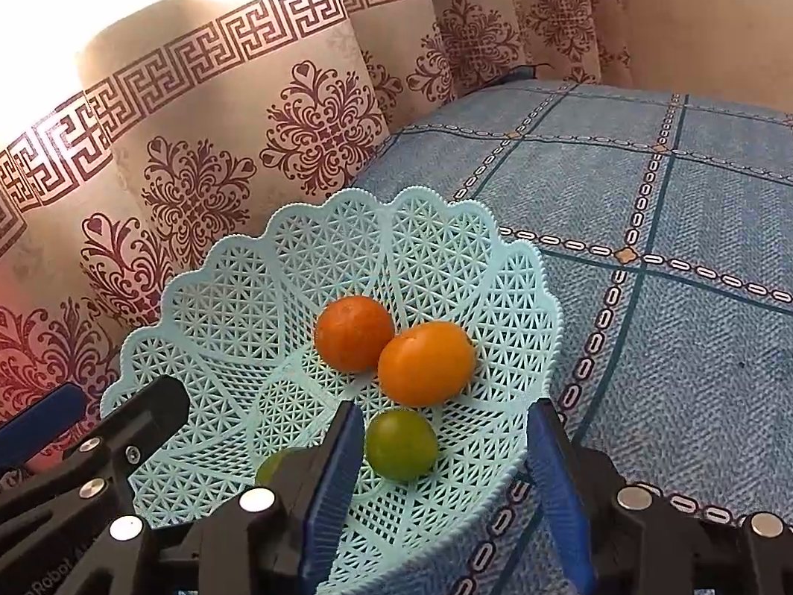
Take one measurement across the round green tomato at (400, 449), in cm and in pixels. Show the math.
True size: about 3.0 cm
Endpoints: (400, 408), (400, 482)
Apparent size = 482 - 408 = 74 px
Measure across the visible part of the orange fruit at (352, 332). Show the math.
True size: about 3.8 cm
Endpoints: (331, 366), (373, 299)
Apparent size = sqrt((373 - 331)^2 + (366 - 299)^2) = 79 px
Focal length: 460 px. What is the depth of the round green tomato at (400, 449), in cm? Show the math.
Depth = focal length * true size / apparent size = 460 * 3.0 / 74 = 18.6 cm
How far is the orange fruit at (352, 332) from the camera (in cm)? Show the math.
Depth = focal length * true size / apparent size = 460 * 3.8 / 79 = 22.1 cm
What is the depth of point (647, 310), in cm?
21.6
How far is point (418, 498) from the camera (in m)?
0.166
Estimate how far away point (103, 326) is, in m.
0.231
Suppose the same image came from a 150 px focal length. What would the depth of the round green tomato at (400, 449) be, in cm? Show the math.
Depth = focal length * true size / apparent size = 150 * 3.0 / 74 = 6.1 cm
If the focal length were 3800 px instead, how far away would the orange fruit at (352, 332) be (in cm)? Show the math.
Depth = focal length * true size / apparent size = 3800 * 3.8 / 79 = 182.8 cm
